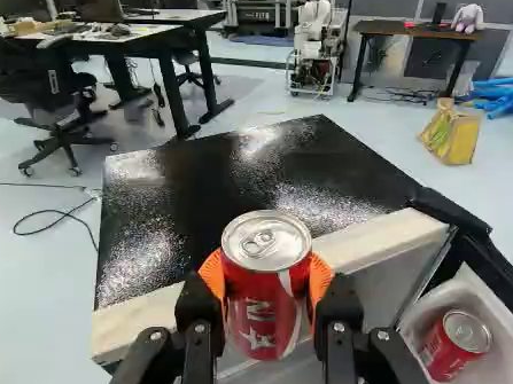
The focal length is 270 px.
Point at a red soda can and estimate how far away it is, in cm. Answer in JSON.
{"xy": [265, 244], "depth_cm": 17.1}
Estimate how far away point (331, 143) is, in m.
0.533
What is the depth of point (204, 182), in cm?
44.2
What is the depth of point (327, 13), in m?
2.471
